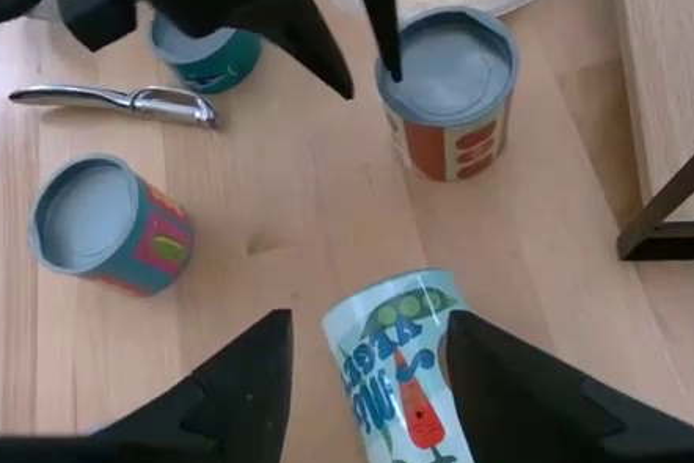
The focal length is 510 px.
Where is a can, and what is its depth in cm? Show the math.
Pixel: (449, 90)
Edge pixels: (429, 12), (479, 172)
Size in pixels = √((479 − 429)² + (172 − 12)²) = 168 px
True size ≈ 8.1 cm
Depth = focal length × true size / size in pixels = 510 × 8.1 / 168 = 24.6 cm
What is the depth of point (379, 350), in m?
0.194
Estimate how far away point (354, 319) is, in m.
0.203
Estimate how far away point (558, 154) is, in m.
0.263
